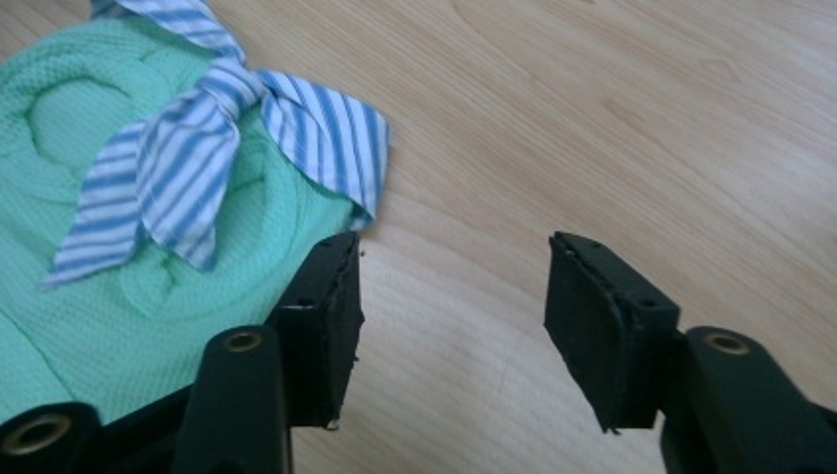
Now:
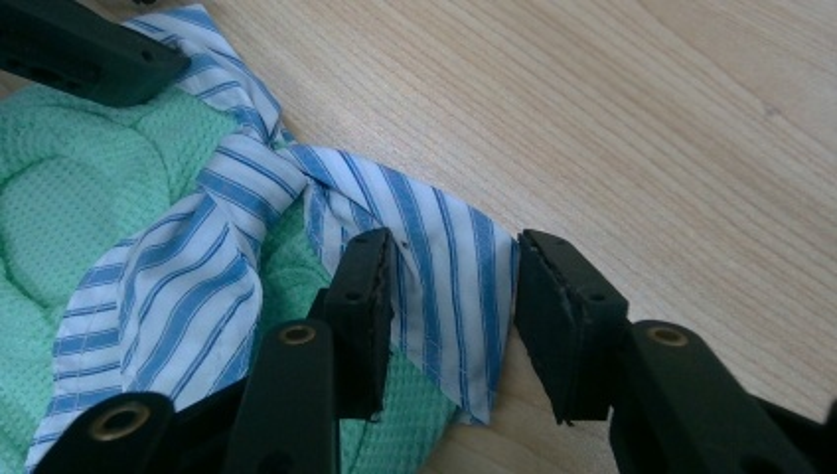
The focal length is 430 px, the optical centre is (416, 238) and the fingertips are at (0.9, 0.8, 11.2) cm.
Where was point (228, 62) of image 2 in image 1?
[213, 18]
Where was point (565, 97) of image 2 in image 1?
[422, 65]
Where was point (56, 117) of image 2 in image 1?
[88, 48]
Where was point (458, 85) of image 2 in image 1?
[360, 56]
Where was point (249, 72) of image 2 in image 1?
[229, 31]
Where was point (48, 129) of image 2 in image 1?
[81, 55]
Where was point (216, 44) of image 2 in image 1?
[203, 7]
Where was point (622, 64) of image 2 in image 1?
[455, 50]
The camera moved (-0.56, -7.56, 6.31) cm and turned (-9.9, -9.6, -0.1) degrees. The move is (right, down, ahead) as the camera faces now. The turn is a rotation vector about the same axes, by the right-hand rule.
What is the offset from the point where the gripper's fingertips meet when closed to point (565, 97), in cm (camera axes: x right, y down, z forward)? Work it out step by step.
Same point in image 1: (422, 65)
Lens distortion: small
Without the rotation = (422, 65) rotated by (9.9, 9.6, 0.1) degrees = (499, -33)
Disparity in y = -33 - 97 = -130 px
Pixels from centre = -33 - 238 = -271 px
Depth = (focal length × move down - pixels from centre × move ahead) / disparity = (430 × (-7.56) - (-271) × 6.31) / (-130) = (-3250.8 - (-1710.01)) / (-130) = -1540.79 / (-130) = 11.9 cm
Right of the camera = (x - centre x) × depth / focal length = (565 - 416) × 11.9 / 430 = 4.1 cm
Down from the camera = (y - centre y) × depth / focal length = (97 - 238) × 11.9 / 430 = -3.9 cm
From the fingertips = (right, down, depth) - fingertips = (4.1, -3.9, 11.9) - (0.9, 0.8, 11.2) = (3.2, -4.7, 0.7) cm
If I closed now, would that point be between the fingertips? no
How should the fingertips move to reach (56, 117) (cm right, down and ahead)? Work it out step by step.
Same point in image 1: (88, 48)
Lens distortion: small
Without the rotation = (88, 48) rotated by (9.9, 9.6, 0.1) degrees = (167, -22)
Disparity in y = -22 - 117 = -139 px
Pixels from centre = -22 - 238 = -260 px
Depth = (focal length × move down - pixels from centre × move ahead) / disparity = (430 × (-7.56) - (-260) × 6.31) / (-139) = (-3250.8 - (-1640.6)) / (-139) = -1610.2 / (-139) = 11.6 cm
Right of the camera = (x - centre x) × depth / focal length = (56 - 416) × 11.6 / 430 = -9.7 cm
Down from the camera = (y - centre y) × depth / focal length = (117 - 238) × 11.6 / 430 = -3.3 cm
From the fingertips = (right, down, depth) - fingertips = (-9.7, -3.3, 11.6) - (0.9, 0.8, 11.2) = (-10.6, -4.1, 0.4) cm
If I closed now, would that point be between the fingertips? no
